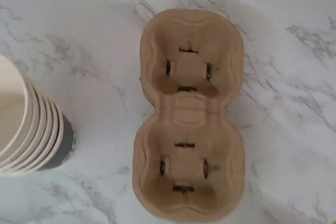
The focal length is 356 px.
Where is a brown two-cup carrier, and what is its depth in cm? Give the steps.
Location: (188, 115)
Opposite edges: (186, 221), (195, 10)
Size in the image = sqrt((195 - 186)**2 + (221 - 10)**2) = 211 px
Real size ~ 21.4 cm
Depth = focal length * real size / size in the image = 356 * 21.4 / 211 = 36.1 cm
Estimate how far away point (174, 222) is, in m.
0.401
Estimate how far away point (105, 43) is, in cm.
45.9
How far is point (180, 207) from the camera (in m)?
0.332
